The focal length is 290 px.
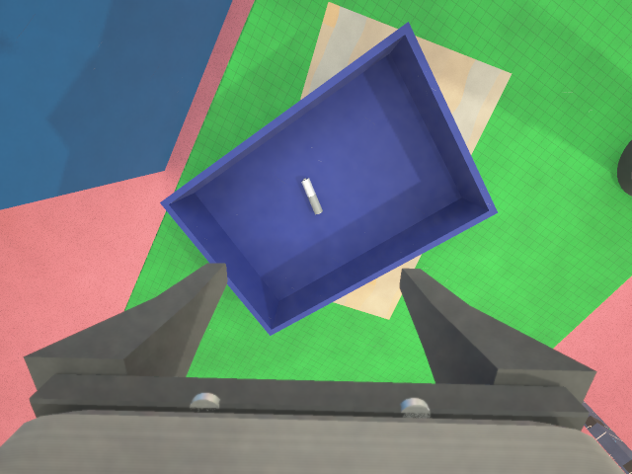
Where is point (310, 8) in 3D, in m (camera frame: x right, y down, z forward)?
(-0.006, -0.233, 0.301)

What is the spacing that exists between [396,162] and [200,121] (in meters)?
0.969

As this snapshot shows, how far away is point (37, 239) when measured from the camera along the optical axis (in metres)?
1.273

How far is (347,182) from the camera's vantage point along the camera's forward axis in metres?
0.355

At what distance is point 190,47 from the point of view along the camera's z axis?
87.9 cm

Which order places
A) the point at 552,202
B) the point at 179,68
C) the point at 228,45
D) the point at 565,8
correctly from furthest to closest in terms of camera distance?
the point at 228,45 → the point at 179,68 → the point at 552,202 → the point at 565,8

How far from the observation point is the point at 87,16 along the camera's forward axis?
531 mm

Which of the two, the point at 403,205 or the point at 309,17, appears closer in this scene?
the point at 309,17

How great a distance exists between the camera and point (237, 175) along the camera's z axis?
356 millimetres

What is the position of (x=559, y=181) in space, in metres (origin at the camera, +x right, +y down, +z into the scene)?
(0.289, -0.066, 0.350)

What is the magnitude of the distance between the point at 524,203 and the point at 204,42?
40.22 inches

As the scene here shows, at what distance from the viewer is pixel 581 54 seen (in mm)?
307

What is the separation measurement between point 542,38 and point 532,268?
265 mm

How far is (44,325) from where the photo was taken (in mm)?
1424

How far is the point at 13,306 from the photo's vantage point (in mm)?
1394

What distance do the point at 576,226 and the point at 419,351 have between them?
0.852 feet

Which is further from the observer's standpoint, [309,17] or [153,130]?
[153,130]
